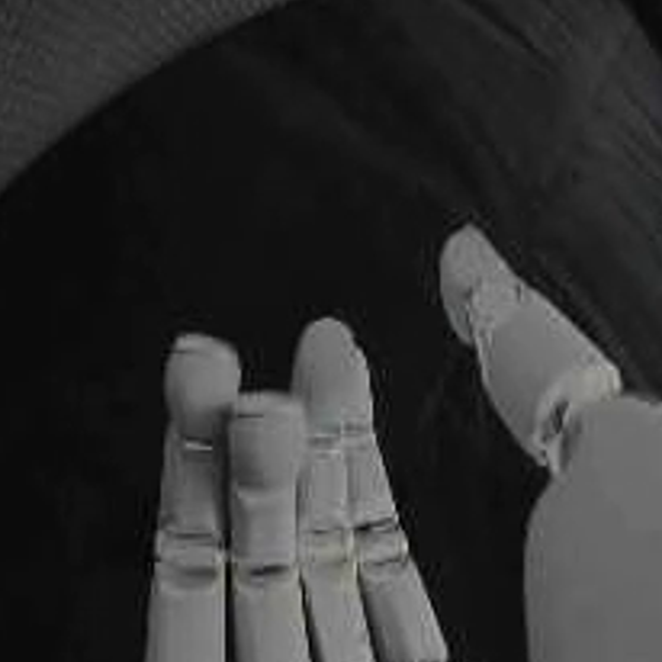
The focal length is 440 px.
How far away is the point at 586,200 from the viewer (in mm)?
1118

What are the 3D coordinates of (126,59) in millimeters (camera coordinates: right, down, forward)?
(-148, -152, 280)

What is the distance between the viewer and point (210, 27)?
1.091ft

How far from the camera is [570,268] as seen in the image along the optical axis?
39.85 inches

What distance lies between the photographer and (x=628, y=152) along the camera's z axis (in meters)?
1.318

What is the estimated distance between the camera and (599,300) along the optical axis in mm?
1025

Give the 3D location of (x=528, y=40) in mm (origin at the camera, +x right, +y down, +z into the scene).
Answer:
(587, -798, 1234)

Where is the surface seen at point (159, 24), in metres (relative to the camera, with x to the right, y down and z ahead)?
(-0.129, -0.174, 0.283)

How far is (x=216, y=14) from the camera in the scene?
1.075ft

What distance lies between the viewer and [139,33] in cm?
27.4

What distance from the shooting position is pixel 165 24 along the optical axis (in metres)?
0.288

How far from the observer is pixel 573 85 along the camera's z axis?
4.196ft
